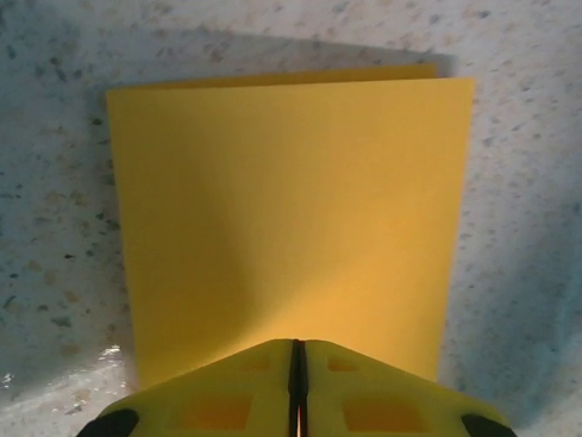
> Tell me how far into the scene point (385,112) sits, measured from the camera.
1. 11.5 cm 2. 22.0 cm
1
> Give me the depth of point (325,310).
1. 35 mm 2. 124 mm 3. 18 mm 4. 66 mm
2
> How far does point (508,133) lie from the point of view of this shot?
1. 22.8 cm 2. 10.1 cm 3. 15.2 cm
3
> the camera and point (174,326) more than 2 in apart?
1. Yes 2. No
1
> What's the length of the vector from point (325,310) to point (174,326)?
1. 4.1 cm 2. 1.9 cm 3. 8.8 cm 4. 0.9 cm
1
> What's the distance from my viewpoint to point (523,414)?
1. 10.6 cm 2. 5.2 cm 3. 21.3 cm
3
